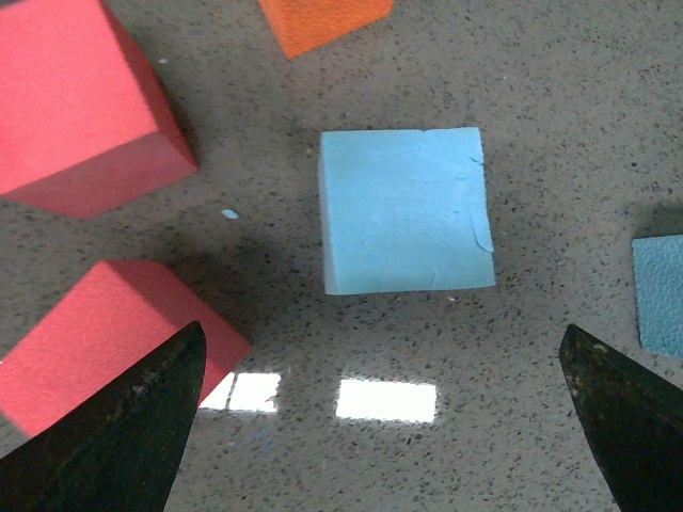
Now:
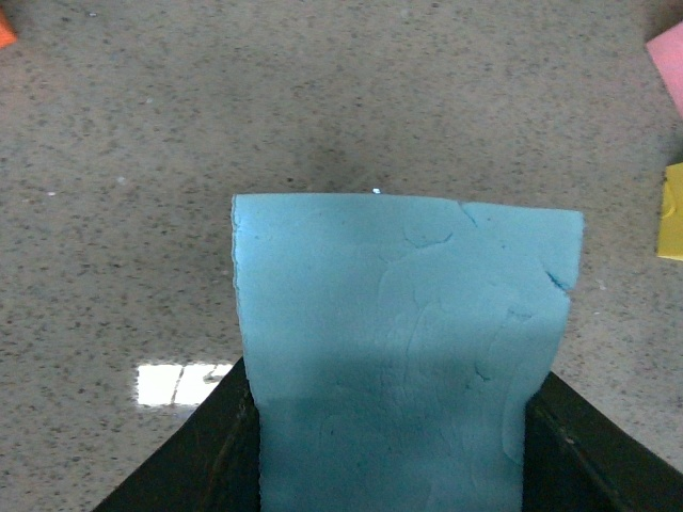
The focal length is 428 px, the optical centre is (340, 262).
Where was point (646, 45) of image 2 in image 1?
out of view
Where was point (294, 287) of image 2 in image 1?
moved
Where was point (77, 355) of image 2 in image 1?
[441, 327]
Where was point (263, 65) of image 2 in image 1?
[610, 47]
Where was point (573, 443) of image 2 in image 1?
on the gripper
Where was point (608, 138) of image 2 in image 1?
out of view
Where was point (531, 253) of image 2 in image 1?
moved
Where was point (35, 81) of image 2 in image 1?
[408, 54]
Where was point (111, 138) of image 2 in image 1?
[474, 112]
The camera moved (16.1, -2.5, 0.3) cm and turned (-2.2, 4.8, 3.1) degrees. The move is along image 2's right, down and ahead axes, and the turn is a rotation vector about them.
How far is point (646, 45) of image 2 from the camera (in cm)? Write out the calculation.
Same point in image 1: out of view, so can't triangulate
Depth by eye ≈ 27.8 cm
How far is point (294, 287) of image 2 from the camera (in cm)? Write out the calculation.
Same point in image 1: it moved, so can't triangulate
Depth by eye ≈ 7.1 cm
